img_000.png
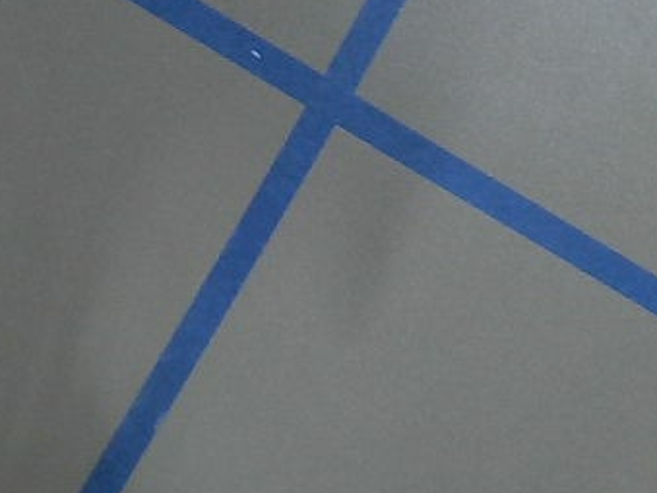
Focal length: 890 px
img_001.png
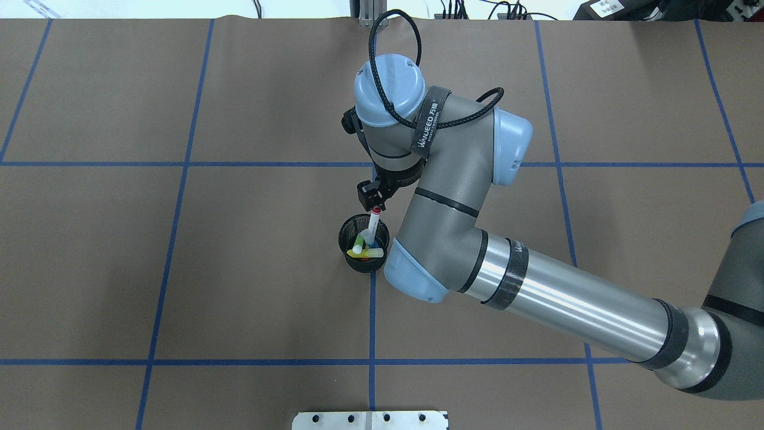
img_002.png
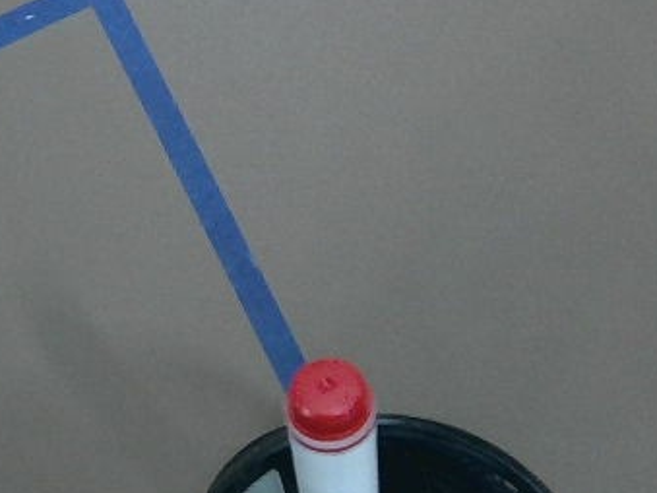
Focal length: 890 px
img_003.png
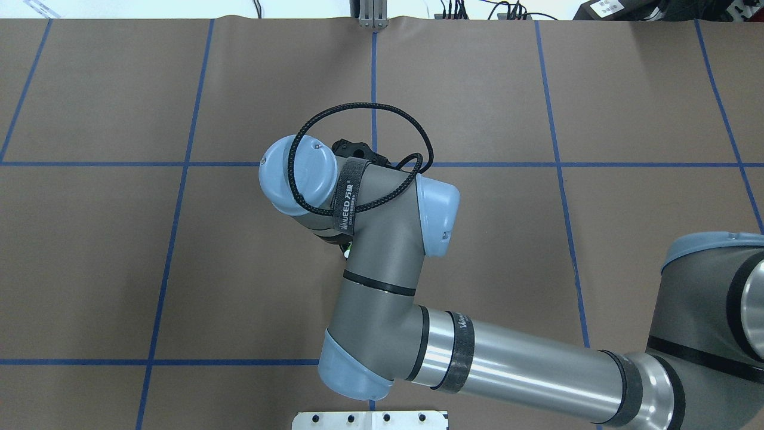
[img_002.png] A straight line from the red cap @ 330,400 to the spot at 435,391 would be 135 millimetres long.
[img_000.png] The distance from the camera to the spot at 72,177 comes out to 243 millimetres.
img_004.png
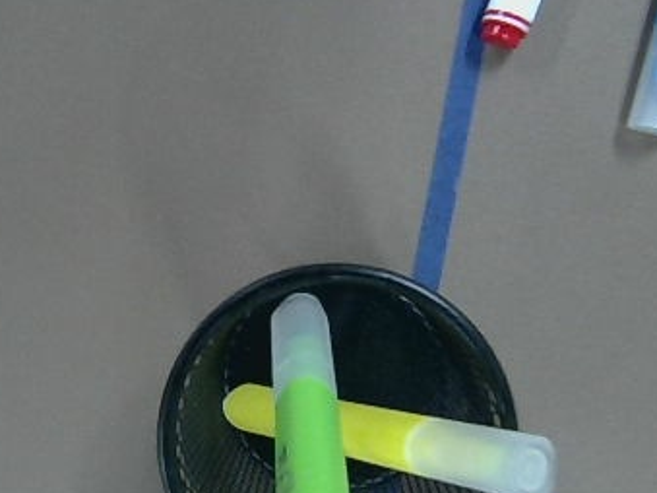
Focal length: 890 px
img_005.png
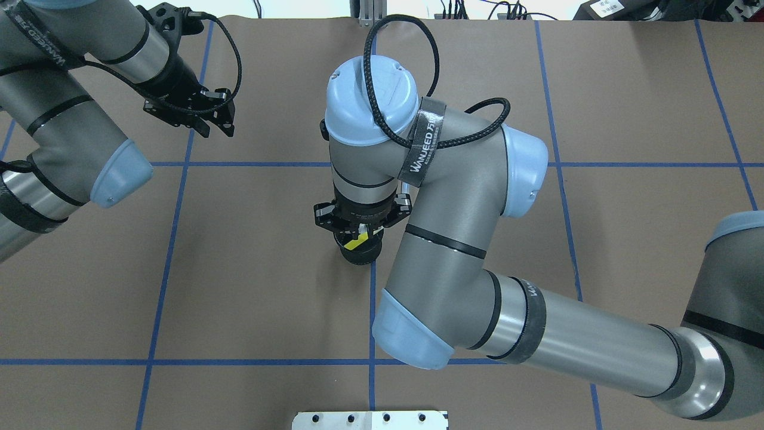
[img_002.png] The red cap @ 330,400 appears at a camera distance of 150 millimetres.
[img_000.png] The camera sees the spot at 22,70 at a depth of 241 millimetres.
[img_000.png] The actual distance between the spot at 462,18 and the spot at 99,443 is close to 159 millimetres.
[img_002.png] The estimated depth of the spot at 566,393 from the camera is 284 millimetres.
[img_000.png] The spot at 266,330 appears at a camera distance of 254 millimetres.
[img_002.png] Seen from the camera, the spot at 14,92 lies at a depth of 279 millimetres.
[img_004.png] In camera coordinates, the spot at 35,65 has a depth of 316 millimetres.
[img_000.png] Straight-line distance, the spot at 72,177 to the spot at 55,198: 8 millimetres.
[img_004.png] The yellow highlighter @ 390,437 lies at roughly 224 millimetres from the camera.
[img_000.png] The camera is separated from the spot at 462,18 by 264 millimetres.
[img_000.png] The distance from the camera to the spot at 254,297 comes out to 253 millimetres.
